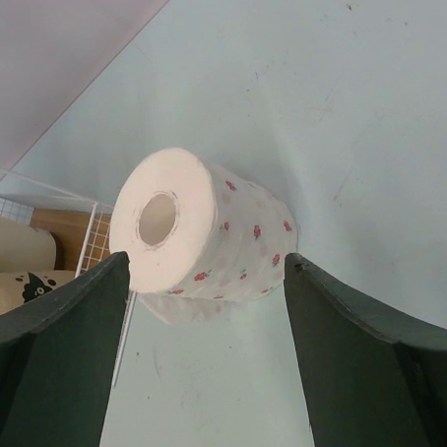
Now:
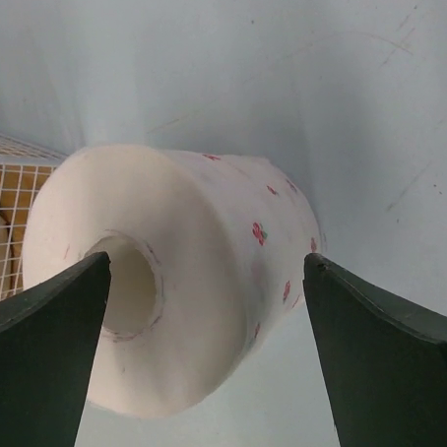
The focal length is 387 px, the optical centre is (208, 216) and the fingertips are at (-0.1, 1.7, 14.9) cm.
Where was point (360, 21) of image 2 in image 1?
[305, 102]
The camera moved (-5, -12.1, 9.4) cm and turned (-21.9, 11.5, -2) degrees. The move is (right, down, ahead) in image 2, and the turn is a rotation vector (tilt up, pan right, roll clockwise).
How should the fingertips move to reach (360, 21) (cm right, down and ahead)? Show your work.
In image 1: (305, 102)
Lens distortion: small
Corrected for the turn = (305, 102) rotated by (21.9, -11.5, 2) degrees = (244, -79)
Shift in x = 244 - 360 = -116 px
Pixels from centre = 244 - 208 = 36 px
Depth = (focal length · move right - pixels from centre · move ahead) / shift = (387 · (-5) - 36 · 9.4) / (-116) = (-1935 - 338.4) / (-116) = -2273.4 / (-116) = 19.6 cm
Right of the camera ≈ 7.9 cm
Down from the camera ≈ -10.0 cm
From the fingertips = (right, down, depth) - fingertips = (7.9, -10.0, 19.6) - (-0.1, 1.7, 14.9) = (8.0, -11.7, 4.7) cm
Between the fingers? no
